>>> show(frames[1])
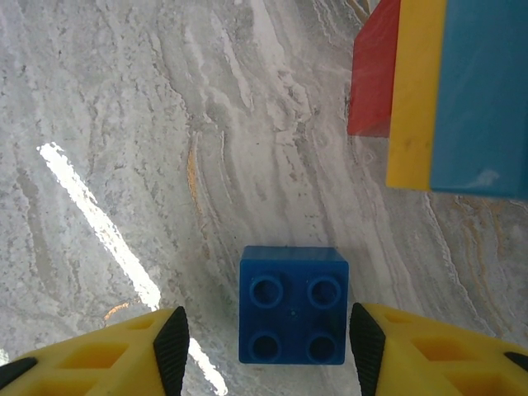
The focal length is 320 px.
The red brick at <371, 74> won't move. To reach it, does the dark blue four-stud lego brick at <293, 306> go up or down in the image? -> up
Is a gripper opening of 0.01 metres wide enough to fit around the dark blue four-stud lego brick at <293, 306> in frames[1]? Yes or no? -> no
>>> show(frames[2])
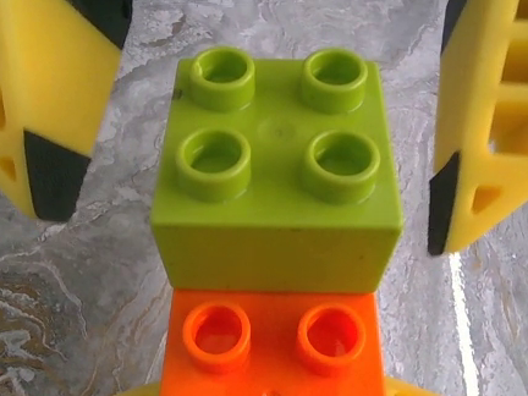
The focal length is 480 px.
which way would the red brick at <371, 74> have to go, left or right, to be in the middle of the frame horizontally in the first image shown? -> left
